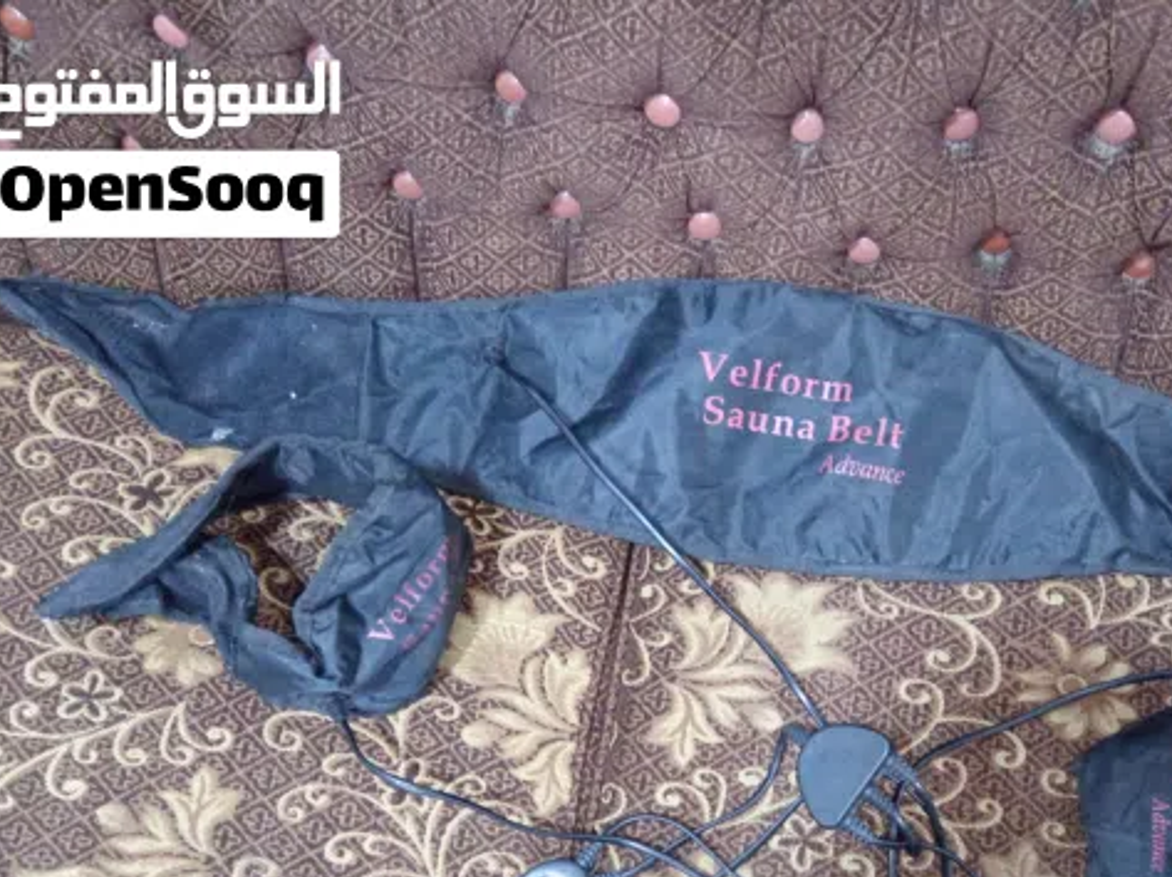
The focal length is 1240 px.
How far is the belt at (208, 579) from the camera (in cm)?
80.6
